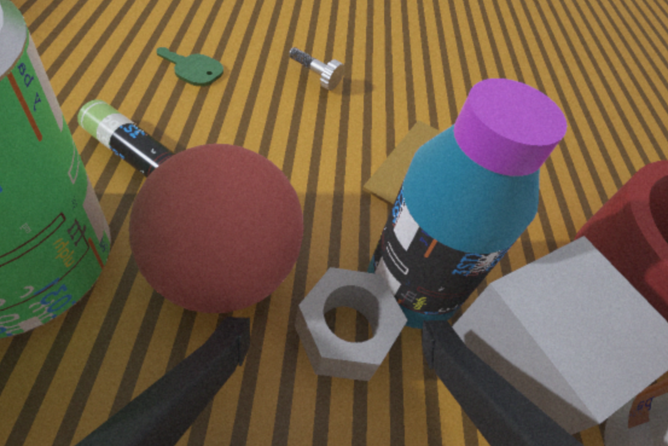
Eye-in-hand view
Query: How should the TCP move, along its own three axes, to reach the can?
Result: Left 9.2 cm / up 6.0 cm / back 2.7 cm.
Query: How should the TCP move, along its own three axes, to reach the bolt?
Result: Left 0.7 cm / up 10.7 cm / forward 14.2 cm.
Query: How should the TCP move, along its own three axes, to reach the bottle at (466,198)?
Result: Right 4.1 cm / up 5.2 cm / back 1.4 cm.
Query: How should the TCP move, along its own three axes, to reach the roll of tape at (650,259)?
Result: Right 13.4 cm / up 1.8 cm / forward 3.2 cm.
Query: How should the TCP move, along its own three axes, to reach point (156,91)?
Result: Left 11.0 cm / up 9.4 cm / forward 12.6 cm.
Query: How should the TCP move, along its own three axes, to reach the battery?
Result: Left 10.6 cm / up 6.8 cm / forward 7.1 cm.
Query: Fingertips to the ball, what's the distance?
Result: 5.8 cm.
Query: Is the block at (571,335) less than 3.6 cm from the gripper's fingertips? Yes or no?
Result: No.
